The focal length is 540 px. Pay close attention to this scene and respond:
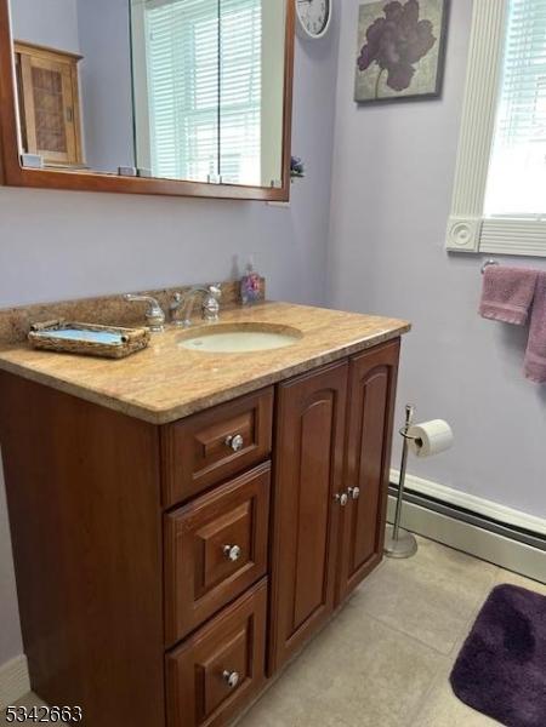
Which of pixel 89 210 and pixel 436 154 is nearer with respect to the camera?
pixel 89 210

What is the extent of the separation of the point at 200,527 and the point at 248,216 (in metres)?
1.08

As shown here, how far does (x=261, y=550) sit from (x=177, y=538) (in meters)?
0.29

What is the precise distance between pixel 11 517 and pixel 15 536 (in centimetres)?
5

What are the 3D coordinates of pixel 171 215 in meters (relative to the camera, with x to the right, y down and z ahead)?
(-0.28, -0.40, 1.47)

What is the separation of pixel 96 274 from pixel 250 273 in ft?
1.83

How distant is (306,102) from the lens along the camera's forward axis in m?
1.84

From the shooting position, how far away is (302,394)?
45.8 inches

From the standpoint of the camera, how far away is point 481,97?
1.69 metres

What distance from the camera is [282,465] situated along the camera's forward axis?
3.78 ft

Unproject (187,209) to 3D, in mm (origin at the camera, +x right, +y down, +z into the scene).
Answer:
(-239, -433, 1509)

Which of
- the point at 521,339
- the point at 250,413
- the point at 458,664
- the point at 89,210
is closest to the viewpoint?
the point at 250,413

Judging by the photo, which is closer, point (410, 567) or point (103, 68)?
point (103, 68)

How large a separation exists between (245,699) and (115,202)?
47.3 inches

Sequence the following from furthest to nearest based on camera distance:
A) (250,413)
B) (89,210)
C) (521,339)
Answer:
(521,339)
(89,210)
(250,413)

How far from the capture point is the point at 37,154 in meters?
1.10

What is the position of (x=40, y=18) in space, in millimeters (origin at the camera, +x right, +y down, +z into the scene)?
(-460, -684, 1067)

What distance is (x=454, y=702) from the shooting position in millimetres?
1373

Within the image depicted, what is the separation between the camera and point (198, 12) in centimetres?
139

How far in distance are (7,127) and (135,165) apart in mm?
303

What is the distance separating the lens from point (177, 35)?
52.9 inches

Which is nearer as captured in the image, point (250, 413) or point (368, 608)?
point (250, 413)

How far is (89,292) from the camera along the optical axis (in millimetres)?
1298
